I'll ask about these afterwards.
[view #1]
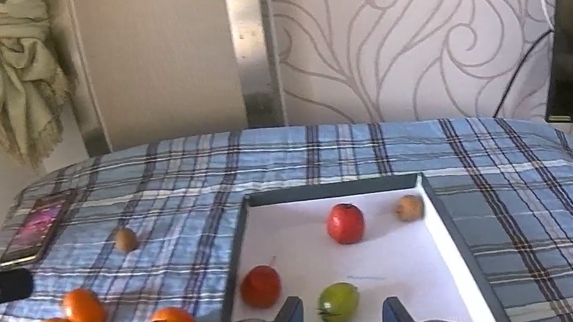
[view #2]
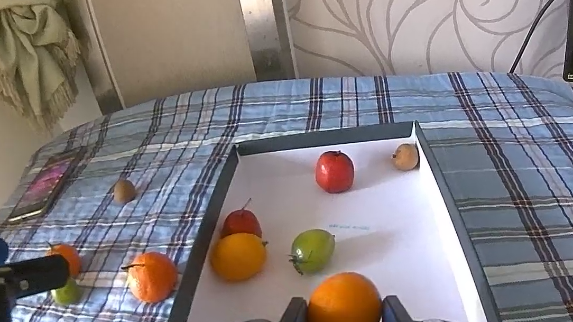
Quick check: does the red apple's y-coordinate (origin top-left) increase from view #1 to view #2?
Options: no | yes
no
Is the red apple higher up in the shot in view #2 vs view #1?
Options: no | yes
yes
